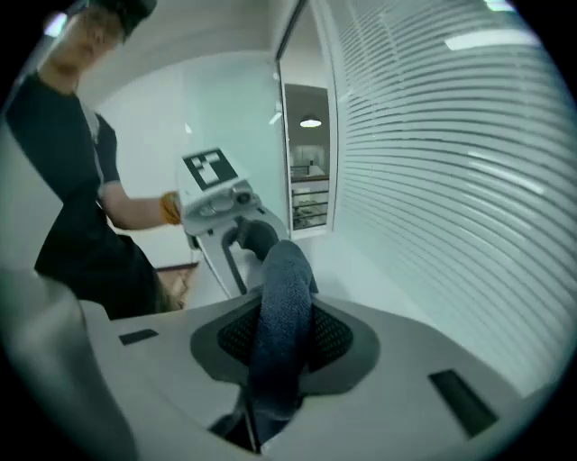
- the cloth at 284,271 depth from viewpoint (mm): 95
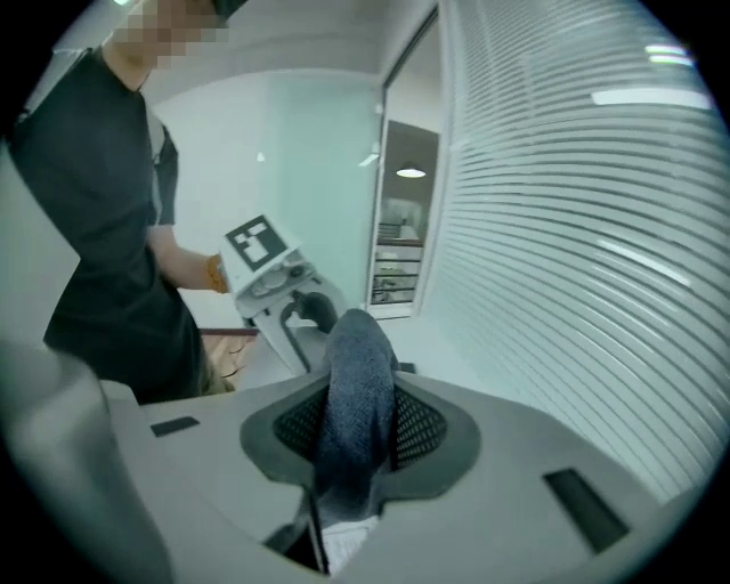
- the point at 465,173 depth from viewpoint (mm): 409
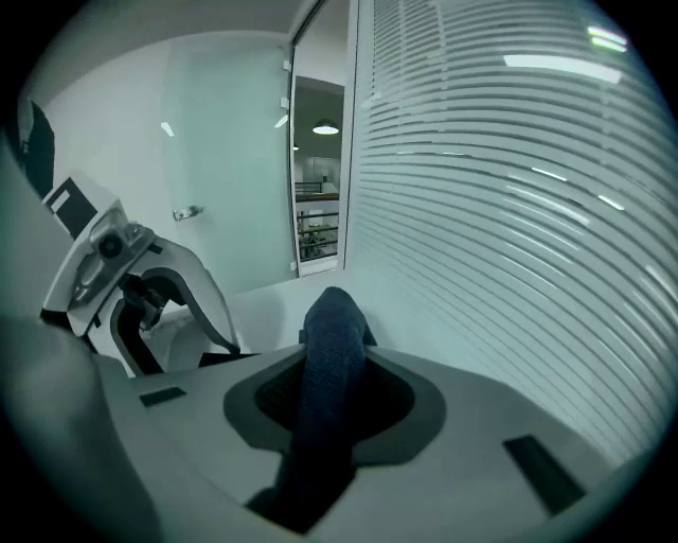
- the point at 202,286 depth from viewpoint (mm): 94
